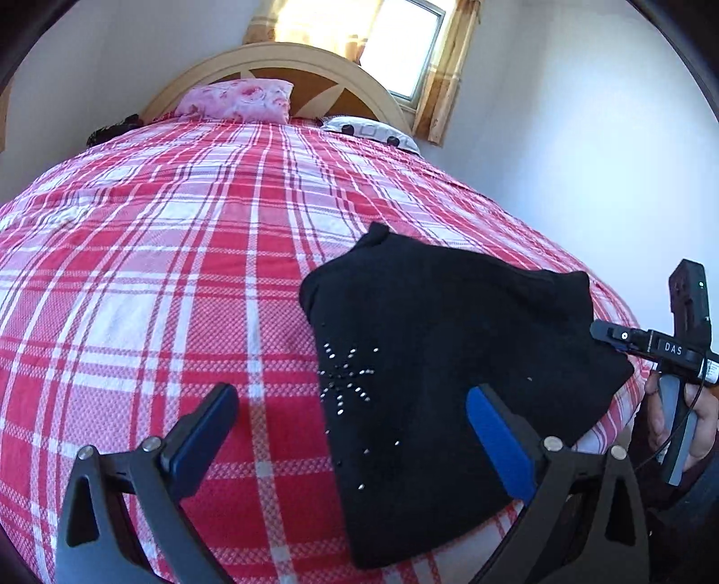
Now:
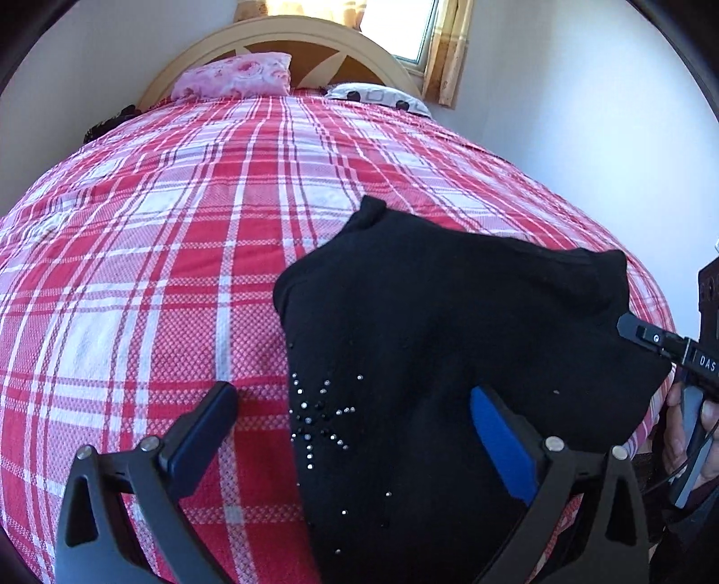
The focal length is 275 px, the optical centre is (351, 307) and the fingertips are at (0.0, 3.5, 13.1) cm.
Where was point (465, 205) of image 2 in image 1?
[448, 237]
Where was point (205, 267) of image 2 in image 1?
[232, 268]
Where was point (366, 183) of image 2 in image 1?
[362, 215]
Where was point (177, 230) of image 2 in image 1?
[202, 236]
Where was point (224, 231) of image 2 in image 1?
[245, 242]
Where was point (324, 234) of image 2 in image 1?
[330, 253]
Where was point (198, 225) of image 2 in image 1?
[221, 234]
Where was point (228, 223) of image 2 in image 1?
[248, 236]
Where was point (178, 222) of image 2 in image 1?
[202, 230]
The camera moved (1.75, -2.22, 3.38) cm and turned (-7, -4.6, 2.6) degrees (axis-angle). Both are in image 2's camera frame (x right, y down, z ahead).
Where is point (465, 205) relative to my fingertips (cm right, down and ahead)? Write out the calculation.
In image 1: (448, 237)
Lens distortion: too large to triangulate
Depth by eye ≈ 28.7 cm
Right of the camera ≈ 13.5 cm
Down from the camera ≈ -12.0 cm
Offset = (right, down, depth) − fingertips = (13.5, -12.0, 28.7) − (0.0, 3.5, 13.1) = (13.5, -15.5, 15.6) cm
Is that point where the fingertips would close? no
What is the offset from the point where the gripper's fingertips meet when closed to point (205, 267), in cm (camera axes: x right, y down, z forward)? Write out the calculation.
In image 1: (232, 268)
Lens distortion: too large to triangulate
Depth by eye ≈ 15.3 cm
Right of the camera ≈ -9.1 cm
Down from the camera ≈ -2.5 cm
Offset = (right, down, depth) − fingertips = (-9.1, -2.5, 15.3) − (0.0, 3.5, 13.1) = (-9.1, -6.0, 2.2) cm
Is that point where the fingertips would close? no
